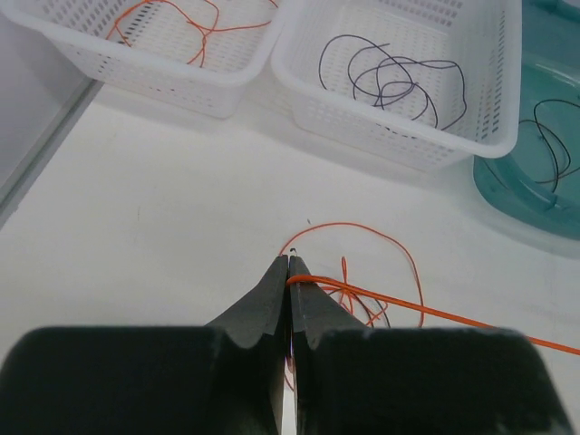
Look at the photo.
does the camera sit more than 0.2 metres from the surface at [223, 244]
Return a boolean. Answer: True
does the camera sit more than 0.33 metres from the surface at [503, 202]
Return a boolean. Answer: True
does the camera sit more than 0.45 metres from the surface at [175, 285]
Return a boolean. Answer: False
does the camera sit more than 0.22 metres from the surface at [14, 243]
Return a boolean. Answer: True
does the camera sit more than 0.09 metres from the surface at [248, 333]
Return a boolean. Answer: False
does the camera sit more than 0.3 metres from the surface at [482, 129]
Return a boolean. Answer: True
